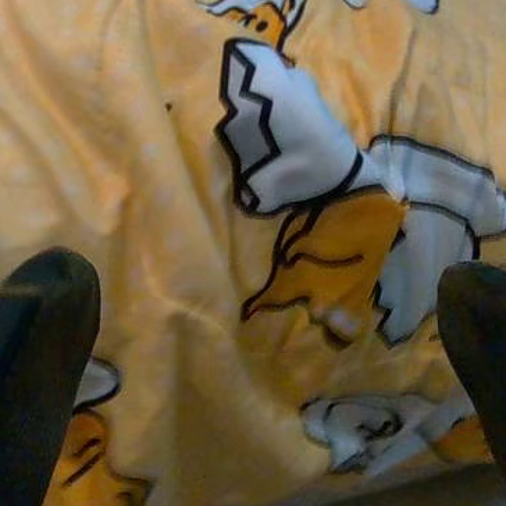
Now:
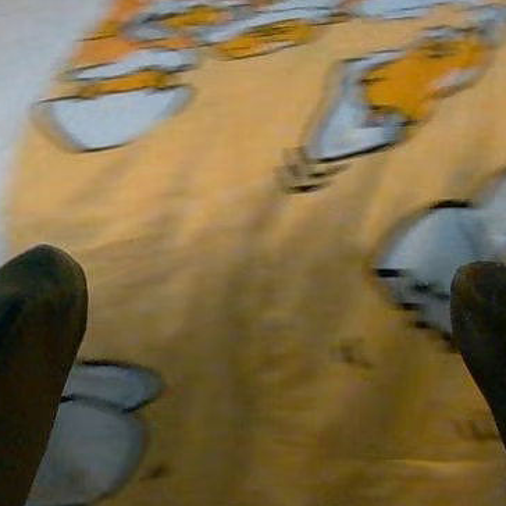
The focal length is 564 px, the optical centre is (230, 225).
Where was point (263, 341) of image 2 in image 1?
out of view
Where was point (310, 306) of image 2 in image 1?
hidden
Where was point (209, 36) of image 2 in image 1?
out of view
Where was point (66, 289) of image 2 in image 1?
on the gripper
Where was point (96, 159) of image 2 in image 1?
out of view
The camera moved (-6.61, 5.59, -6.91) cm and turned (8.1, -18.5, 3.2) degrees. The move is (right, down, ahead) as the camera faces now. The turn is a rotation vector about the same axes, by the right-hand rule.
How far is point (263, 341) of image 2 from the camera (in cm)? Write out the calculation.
Same point in image 1: out of view, so can't triangulate
Estimated depth ≈ 41.0 cm
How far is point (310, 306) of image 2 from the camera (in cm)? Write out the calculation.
Same point in image 1: hidden, so can't triangulate
Estimated depth ≈ 40.2 cm
